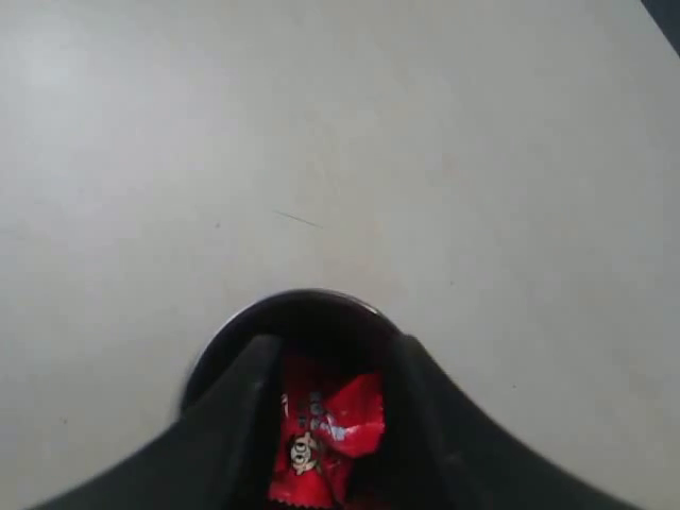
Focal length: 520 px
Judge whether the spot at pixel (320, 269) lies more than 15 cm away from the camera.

Yes.

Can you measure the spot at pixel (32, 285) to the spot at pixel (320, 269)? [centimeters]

11.2 cm.

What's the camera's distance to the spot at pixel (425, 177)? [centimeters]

26.4 cm.

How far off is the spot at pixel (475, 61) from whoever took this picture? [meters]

0.304 m.

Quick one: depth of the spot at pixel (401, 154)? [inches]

10.5 in.

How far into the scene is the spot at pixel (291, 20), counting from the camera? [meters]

0.282 m.

